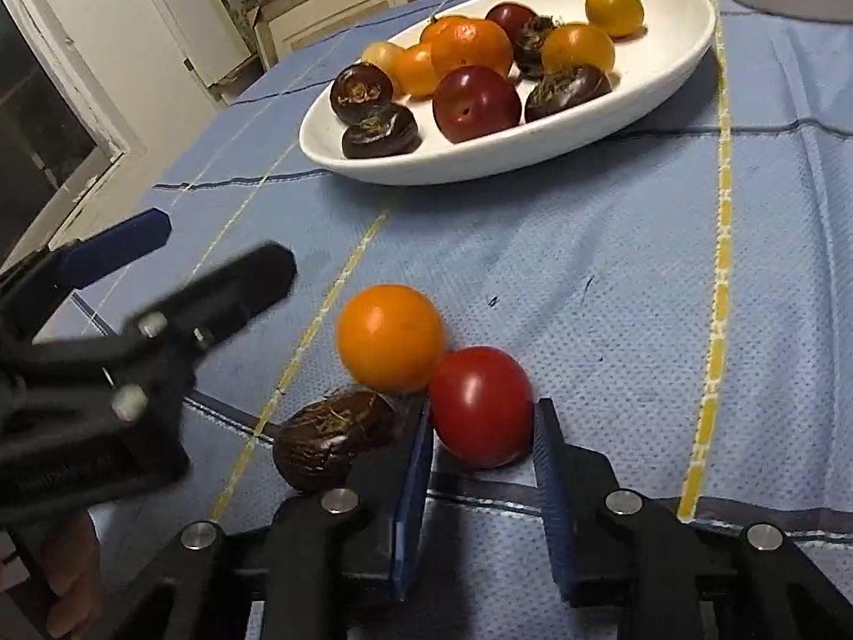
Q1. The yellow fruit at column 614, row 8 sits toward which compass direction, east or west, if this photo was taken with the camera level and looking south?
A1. west

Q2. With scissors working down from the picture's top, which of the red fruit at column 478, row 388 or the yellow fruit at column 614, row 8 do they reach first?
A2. the yellow fruit

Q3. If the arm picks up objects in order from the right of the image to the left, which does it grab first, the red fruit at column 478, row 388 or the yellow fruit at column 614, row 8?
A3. the yellow fruit

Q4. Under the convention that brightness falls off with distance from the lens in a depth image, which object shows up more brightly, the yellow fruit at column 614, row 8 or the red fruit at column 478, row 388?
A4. the red fruit

